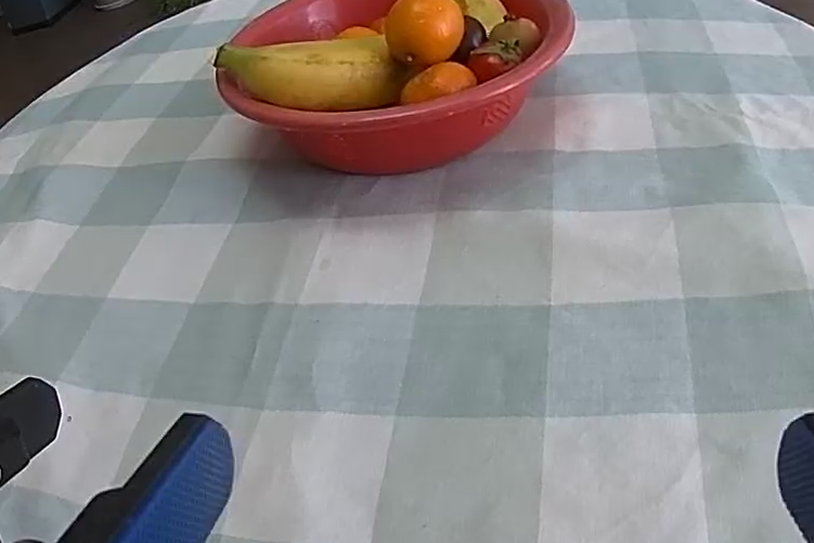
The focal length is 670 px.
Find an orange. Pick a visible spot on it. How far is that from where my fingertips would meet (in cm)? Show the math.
Where the fingertips would meet: pixel (508, 412), depth ≈ 12.9 cm
Orange: pixel (425, 22), depth ≈ 30.2 cm
Forward = object depth − fingertip depth = 30.2 − 12.9 = 17.3 cm
Right of the fingertips ≈ -3.8 cm
Down from the fingertips ≈ -13.4 cm
Total distance = √(forward² + right² + down²) = √(17.3² + (-3.8)² + (-13.4)²) = 22.2 cm
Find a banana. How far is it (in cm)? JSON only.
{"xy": [323, 75], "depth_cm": 29.3}
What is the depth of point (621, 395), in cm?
22.9
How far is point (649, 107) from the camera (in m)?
0.366
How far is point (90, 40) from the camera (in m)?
1.877
